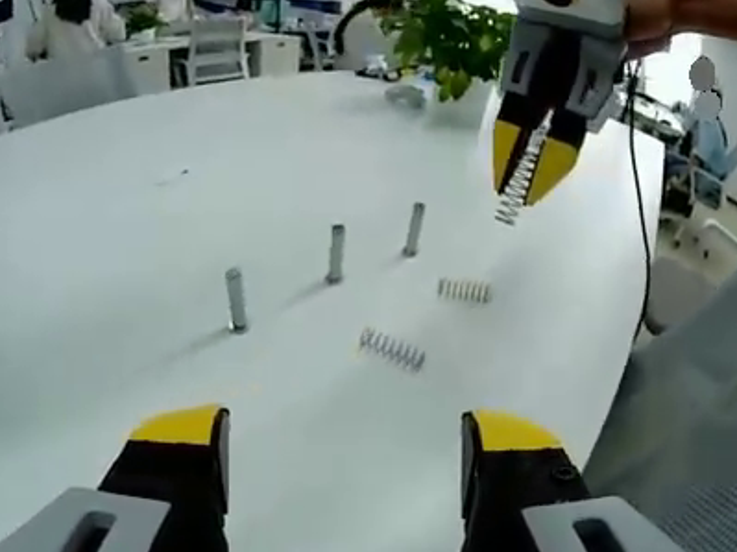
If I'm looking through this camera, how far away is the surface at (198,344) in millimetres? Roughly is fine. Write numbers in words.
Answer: Two hundred eighty-four millimetres
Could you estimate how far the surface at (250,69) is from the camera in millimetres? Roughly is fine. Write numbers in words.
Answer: Two thousand eight hundred forty-one millimetres
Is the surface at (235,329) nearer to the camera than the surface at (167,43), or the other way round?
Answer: The surface at (235,329)
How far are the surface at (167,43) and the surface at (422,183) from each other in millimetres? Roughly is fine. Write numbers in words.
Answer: Two thousand nine hundred seventy-five millimetres
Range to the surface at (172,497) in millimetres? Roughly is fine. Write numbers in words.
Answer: Sixty-five millimetres
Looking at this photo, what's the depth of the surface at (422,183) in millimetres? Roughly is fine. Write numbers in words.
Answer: Five hundred seventy-three millimetres
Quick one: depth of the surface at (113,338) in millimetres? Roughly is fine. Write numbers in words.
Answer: Two hundred sixty-nine millimetres
